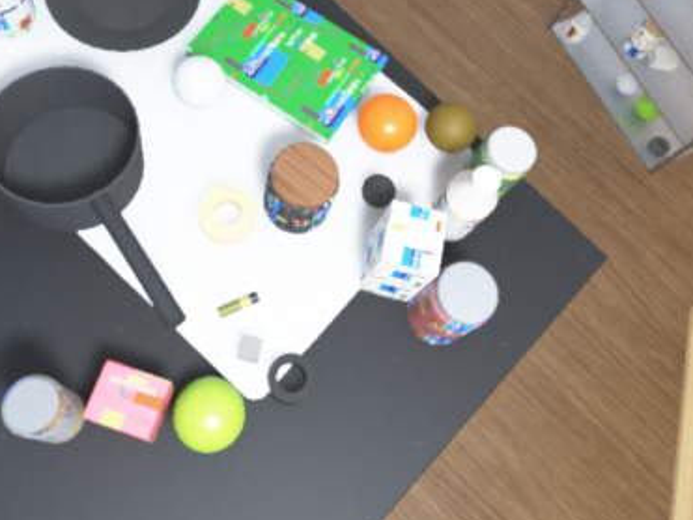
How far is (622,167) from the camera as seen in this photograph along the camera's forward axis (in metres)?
2.057

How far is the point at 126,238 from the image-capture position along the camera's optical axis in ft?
2.403

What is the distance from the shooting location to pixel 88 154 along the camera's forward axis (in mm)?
853

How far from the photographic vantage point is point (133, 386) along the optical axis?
73.6cm

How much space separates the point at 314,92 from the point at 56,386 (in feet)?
1.552

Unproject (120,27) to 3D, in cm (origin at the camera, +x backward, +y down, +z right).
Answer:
(-90.5, -31.0, -30.0)

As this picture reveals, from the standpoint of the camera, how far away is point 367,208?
0.904 metres

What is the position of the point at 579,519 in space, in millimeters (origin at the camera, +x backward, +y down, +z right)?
(-1773, 579, 532)

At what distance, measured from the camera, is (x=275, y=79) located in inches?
35.87

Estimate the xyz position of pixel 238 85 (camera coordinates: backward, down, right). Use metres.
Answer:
(-0.910, -0.231, -0.143)

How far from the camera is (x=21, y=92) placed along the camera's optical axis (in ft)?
2.586

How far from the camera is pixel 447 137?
89.2cm

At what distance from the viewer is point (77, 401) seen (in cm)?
74.1
